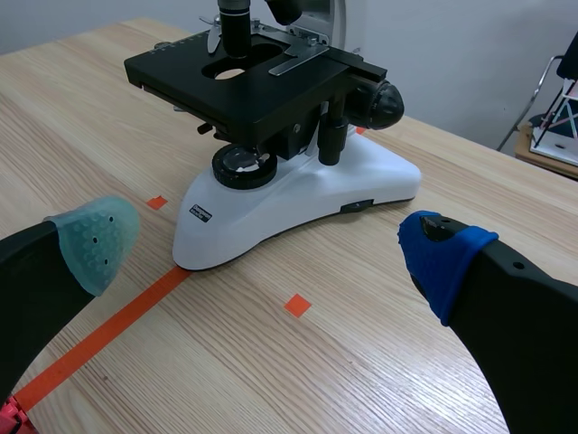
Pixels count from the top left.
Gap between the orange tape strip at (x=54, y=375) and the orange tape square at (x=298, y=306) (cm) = 10.4cm
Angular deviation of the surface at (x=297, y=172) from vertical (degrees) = 58°
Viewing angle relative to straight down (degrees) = 43°
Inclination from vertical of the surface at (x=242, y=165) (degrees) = 88°
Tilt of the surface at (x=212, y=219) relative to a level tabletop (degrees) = 21°
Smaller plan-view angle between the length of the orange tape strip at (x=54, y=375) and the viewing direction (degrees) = 37°
